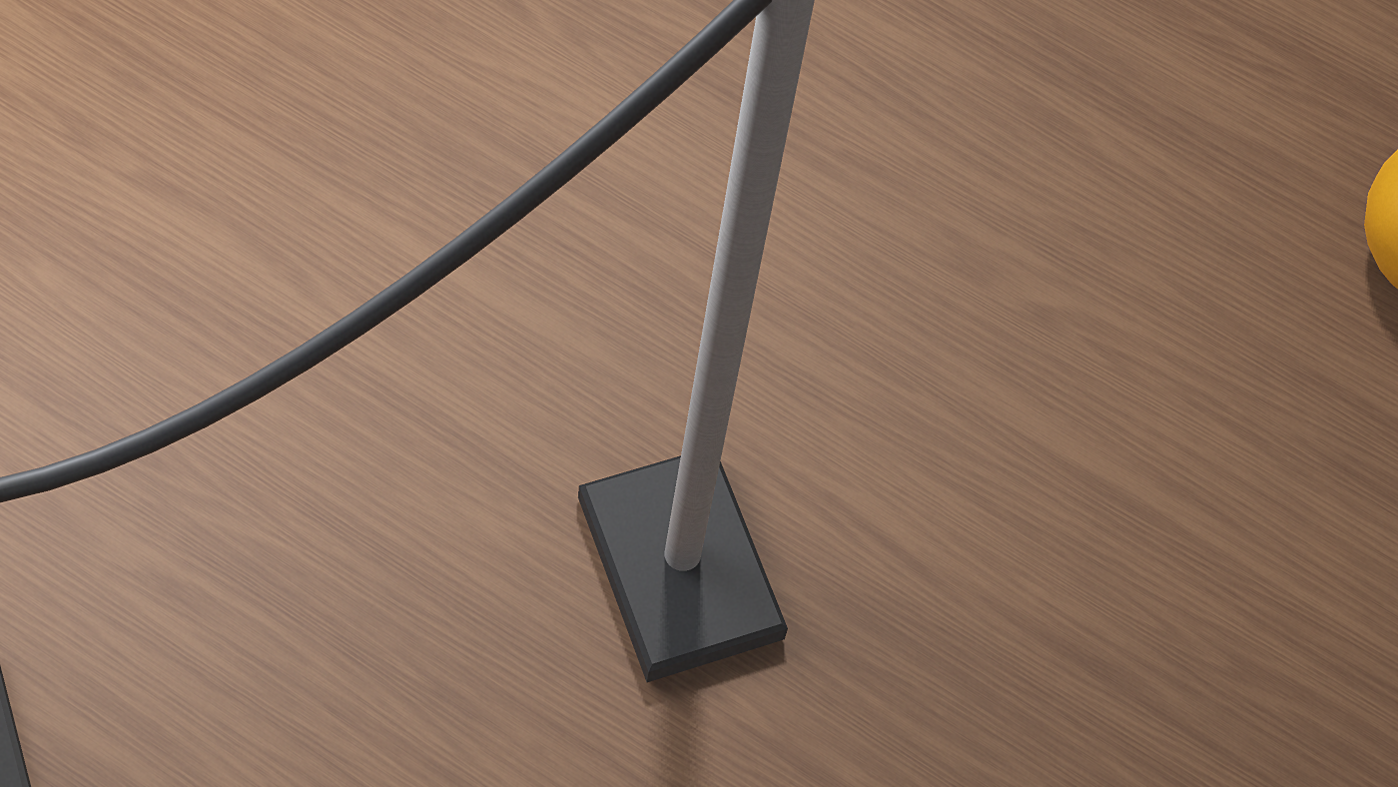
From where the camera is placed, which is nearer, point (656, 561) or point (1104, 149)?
point (656, 561)

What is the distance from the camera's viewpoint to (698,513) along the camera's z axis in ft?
2.91

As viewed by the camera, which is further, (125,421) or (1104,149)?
(1104,149)

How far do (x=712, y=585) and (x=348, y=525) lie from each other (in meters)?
0.14

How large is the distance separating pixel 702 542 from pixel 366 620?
13.0 cm

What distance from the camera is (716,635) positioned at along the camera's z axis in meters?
0.92

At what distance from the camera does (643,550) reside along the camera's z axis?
3.068 feet

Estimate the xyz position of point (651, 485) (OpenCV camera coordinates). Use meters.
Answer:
(-0.018, 0.035, 0.948)

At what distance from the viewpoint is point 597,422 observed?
975mm

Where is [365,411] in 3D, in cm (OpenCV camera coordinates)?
(-13.1, 0.7, 96.9)

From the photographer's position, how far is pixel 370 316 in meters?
0.69

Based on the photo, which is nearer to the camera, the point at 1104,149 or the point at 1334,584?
the point at 1334,584

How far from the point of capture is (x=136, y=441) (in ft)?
2.32

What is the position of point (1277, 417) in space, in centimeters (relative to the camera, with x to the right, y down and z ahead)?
(23.4, 1.0, 100.1)

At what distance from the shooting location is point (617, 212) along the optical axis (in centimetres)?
102.1

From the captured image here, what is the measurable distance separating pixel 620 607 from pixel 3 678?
22.8 cm

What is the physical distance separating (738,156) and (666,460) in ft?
0.94

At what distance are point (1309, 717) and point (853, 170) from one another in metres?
0.29

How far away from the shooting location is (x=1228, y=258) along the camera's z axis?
3.394ft

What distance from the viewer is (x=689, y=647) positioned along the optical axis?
0.92 m

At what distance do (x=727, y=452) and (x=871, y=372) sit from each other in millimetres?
70
